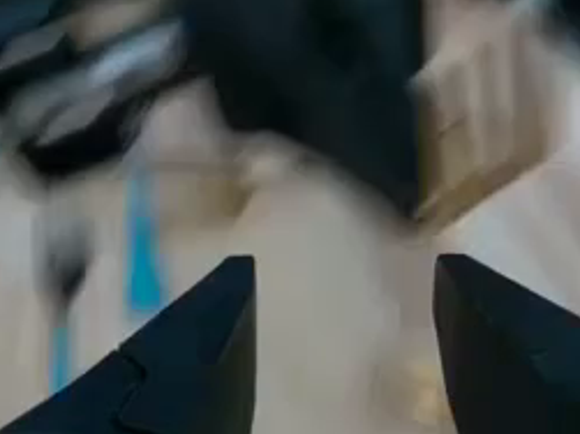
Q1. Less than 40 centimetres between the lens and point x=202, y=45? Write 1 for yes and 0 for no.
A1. 1

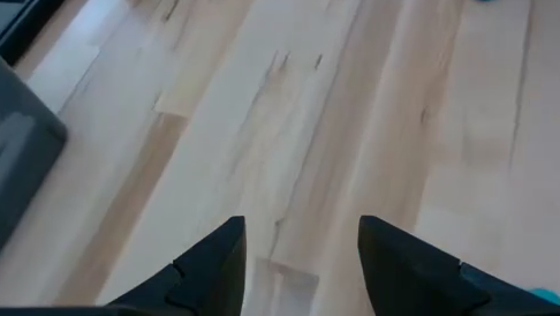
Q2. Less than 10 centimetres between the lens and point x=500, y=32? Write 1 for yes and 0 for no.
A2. 0

